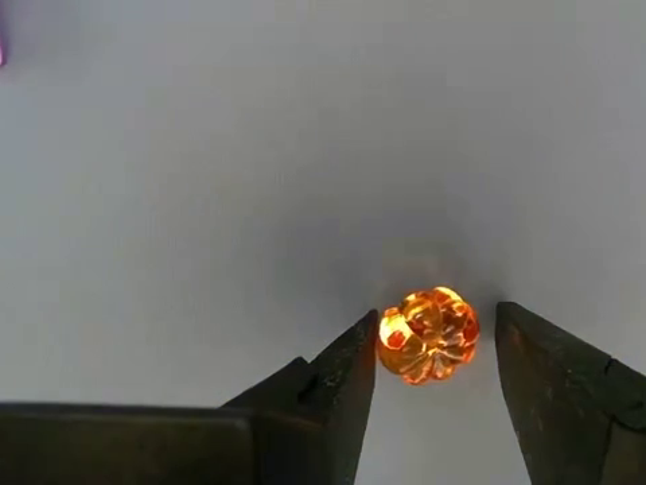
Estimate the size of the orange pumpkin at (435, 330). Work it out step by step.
Actual size ≈ 2.5 cm
Edge pixels: (385, 365), (471, 306)
Size in pixels = √((471 − 385)² + (365 − 306)²) = 104 px
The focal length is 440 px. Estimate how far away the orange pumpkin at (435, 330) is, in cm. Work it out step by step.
Depth = focal length × actual size ÷ size in pixels = 440 × 2.5 ÷ 104 = 10.6 cm
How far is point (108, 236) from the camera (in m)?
0.099
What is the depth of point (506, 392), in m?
0.095
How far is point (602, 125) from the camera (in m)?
0.098
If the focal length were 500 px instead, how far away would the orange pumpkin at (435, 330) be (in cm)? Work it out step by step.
Depth = focal length × actual size ÷ size in pixels = 500 × 2.5 ÷ 104 = 12.0 cm
